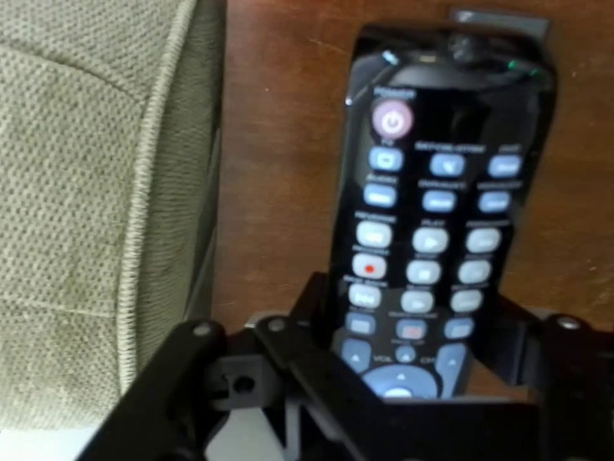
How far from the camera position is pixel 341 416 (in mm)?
82

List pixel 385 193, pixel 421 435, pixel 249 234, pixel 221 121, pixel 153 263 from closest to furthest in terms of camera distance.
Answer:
pixel 421 435, pixel 385 193, pixel 153 263, pixel 221 121, pixel 249 234

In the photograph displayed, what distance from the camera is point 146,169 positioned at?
0.682 feet

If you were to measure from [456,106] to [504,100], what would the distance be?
0.010 meters

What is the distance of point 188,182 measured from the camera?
25.8cm

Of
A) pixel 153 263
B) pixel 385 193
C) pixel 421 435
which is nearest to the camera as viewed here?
pixel 421 435

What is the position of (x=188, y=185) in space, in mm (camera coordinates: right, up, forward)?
(-66, 25, 258)

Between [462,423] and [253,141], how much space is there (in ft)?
0.755

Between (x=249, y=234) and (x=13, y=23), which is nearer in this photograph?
(x=13, y=23)

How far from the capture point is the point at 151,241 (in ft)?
0.739

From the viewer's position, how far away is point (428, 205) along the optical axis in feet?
0.382

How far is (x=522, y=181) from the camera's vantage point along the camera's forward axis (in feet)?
0.381

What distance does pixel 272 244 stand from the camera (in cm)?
33.1

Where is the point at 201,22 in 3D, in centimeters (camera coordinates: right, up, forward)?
(-5.8, 11.3, 25.5)

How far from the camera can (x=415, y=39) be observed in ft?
0.344

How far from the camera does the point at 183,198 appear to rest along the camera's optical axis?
0.254m

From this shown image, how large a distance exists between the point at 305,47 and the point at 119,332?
0.588ft

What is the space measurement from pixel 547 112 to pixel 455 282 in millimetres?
47

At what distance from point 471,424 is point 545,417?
14 millimetres

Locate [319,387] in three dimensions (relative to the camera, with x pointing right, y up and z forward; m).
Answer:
(0.002, -0.030, 0.090)

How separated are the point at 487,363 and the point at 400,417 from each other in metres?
0.078

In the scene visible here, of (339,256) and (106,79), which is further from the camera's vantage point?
(106,79)

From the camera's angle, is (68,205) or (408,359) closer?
(408,359)
